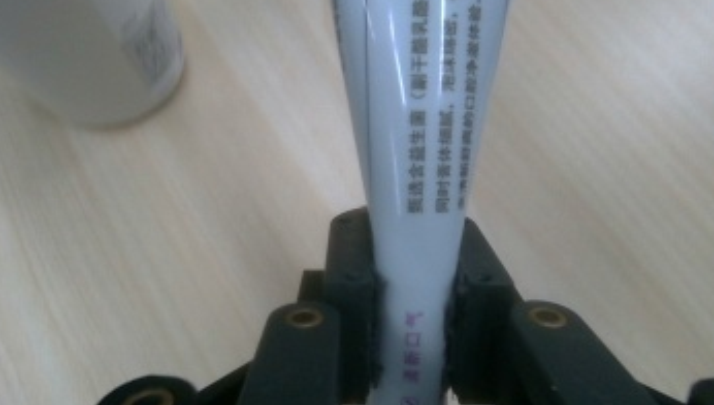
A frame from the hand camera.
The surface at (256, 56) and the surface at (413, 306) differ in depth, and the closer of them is the surface at (413, 306).
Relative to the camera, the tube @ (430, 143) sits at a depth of 6.8 cm.
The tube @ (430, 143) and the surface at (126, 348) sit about 16.7 cm from each other.
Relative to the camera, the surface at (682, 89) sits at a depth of 23.8 cm.
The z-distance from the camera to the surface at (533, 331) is 6.7 cm.
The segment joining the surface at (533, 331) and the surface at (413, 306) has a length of 2.0 cm.
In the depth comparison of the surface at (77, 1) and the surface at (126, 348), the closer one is the surface at (77, 1).
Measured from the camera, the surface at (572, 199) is 21.3 cm away.
